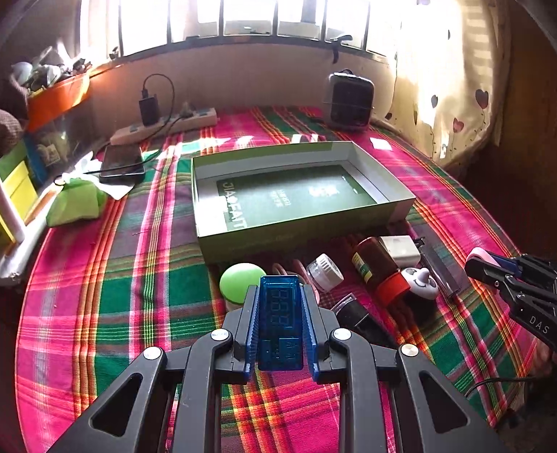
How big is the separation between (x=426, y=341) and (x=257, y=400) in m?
0.15

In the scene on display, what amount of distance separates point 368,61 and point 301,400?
0.80 m

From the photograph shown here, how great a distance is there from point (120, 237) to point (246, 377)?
22.7cm

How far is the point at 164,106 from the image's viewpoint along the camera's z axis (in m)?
0.49

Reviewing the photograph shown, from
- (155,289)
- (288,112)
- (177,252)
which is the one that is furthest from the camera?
(288,112)

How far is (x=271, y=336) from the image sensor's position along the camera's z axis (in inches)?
3.91

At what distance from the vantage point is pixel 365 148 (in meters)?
0.41

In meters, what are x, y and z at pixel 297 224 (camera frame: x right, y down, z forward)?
(0.016, -0.002, 0.190)

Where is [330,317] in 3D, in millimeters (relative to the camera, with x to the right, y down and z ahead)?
(22, 38, 87)

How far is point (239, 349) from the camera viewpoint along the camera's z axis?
69 mm

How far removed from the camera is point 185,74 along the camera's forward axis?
45.0cm

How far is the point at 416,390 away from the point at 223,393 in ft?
0.41

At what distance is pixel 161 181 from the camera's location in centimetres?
28.2

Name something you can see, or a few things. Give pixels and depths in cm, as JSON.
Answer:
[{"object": "white jar", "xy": [325, 273], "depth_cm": 16.3}, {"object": "phone", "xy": [122, 163], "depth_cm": 28.5}, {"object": "green-topped knob", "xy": [238, 279], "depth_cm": 14.9}, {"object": "red cap", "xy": [392, 289], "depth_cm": 15.4}, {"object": "blue USB meter", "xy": [280, 319], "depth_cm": 10.4}, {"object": "open green box", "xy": [307, 226], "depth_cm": 19.7}]

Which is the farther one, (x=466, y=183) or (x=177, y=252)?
(x=466, y=183)

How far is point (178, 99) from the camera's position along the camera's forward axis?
489 mm

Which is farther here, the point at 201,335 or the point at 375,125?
the point at 375,125

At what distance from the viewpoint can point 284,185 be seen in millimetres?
282
